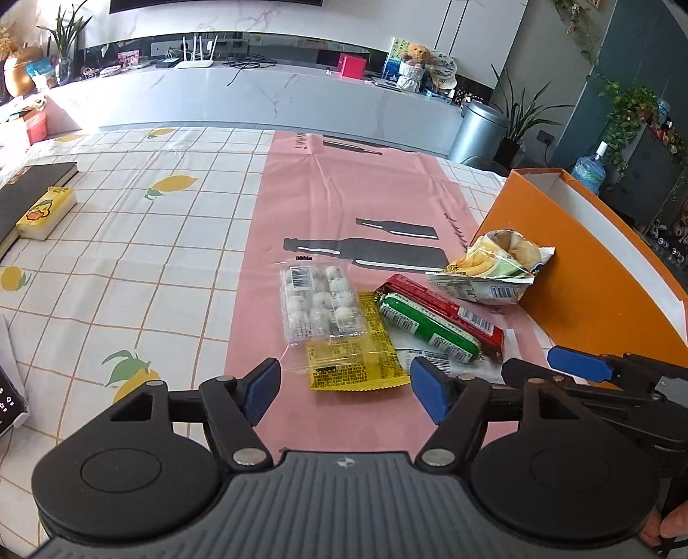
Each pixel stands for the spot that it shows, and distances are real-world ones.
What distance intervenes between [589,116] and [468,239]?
2.608 meters

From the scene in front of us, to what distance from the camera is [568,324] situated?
0.280 metres

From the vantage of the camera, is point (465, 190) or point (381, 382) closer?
point (381, 382)

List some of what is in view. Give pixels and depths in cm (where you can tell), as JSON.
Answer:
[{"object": "yellow packet", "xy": [352, 356], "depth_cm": 21.6}, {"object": "green stick", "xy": [425, 326], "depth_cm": 23.7}, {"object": "checked cloth", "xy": [129, 266], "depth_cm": 24.3}, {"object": "black book", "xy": [26, 193]}, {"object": "small yellow box", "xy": [44, 212]}]

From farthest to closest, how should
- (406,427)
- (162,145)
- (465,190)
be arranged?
(465,190), (162,145), (406,427)

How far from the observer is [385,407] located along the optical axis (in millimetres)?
213

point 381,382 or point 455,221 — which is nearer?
point 381,382

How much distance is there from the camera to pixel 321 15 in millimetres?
1287

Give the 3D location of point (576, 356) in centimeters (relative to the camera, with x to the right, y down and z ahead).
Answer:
(16.7, 5.0, 18.4)

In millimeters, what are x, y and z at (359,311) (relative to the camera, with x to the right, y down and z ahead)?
(10, 16, 225)

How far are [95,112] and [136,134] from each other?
60.49 inches

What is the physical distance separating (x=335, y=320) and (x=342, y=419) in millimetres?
68

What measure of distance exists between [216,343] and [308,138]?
0.399m

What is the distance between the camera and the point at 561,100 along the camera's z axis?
1683mm

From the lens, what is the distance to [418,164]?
51.2 centimetres

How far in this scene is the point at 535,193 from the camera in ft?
0.888

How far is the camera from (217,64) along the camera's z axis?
1289 millimetres

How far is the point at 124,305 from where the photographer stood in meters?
0.217
